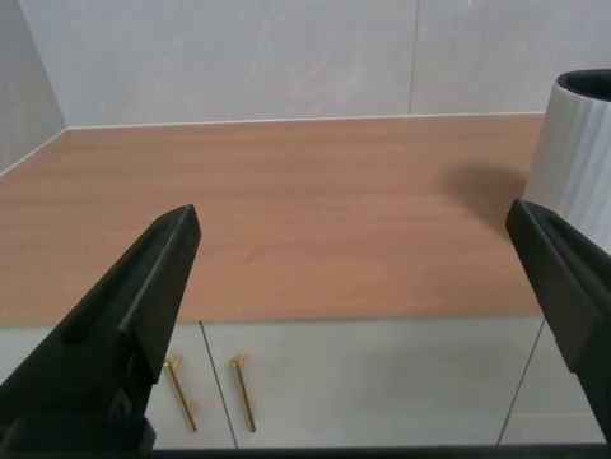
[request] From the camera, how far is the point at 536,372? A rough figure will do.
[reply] roughly 503 mm
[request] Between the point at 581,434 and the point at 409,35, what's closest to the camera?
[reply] the point at 581,434
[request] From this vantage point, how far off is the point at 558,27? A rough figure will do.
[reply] roughly 798 mm
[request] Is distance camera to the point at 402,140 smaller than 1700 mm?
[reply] yes
